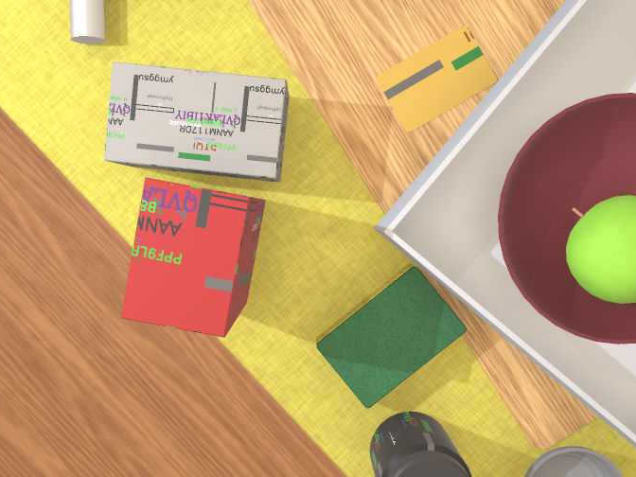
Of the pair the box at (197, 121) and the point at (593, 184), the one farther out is the point at (593, 184).
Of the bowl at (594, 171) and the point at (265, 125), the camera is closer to the point at (265, 125).
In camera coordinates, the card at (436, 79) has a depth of 554 mm.
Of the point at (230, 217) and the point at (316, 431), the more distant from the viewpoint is the point at (316, 431).
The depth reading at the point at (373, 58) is 553 mm.
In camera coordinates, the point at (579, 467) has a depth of 568 mm.
